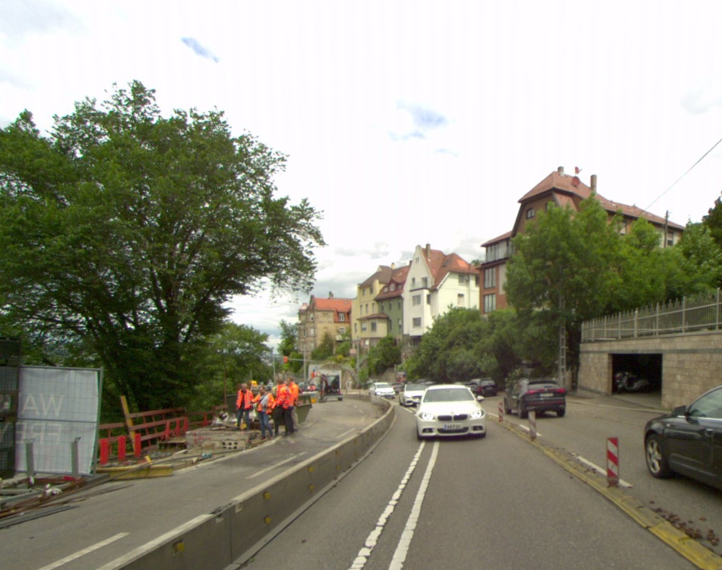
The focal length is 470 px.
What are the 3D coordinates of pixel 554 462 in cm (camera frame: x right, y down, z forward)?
(353, 315, 765)

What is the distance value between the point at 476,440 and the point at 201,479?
6645 millimetres

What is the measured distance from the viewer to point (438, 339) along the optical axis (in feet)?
178

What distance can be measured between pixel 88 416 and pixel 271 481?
3136 mm

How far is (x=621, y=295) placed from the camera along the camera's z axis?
27477mm

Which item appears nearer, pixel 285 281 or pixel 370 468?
pixel 370 468

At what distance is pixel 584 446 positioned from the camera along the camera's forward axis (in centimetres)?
949

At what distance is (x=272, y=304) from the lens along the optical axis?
2724 cm

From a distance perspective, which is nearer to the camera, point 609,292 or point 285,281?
point 285,281

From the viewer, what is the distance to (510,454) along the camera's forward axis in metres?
9.27

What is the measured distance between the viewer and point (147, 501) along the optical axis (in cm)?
754

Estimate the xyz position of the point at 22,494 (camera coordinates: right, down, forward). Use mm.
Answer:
(-5136, 3333, 8105)

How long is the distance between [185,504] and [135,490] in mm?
1836

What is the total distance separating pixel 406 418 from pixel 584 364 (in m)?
12.6

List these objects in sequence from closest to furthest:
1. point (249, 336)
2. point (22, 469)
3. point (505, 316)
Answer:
point (22, 469) → point (505, 316) → point (249, 336)

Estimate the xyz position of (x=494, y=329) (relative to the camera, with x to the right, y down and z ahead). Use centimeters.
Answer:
(1368, 431, 4617)

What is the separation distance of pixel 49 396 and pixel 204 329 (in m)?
14.2

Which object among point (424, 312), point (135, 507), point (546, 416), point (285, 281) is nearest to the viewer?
point (135, 507)

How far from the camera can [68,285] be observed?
16417 mm

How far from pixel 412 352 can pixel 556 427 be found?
205 ft

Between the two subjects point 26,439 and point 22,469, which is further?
point 26,439

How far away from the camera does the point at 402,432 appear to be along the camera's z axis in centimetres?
1502

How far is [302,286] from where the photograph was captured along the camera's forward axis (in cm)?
2575
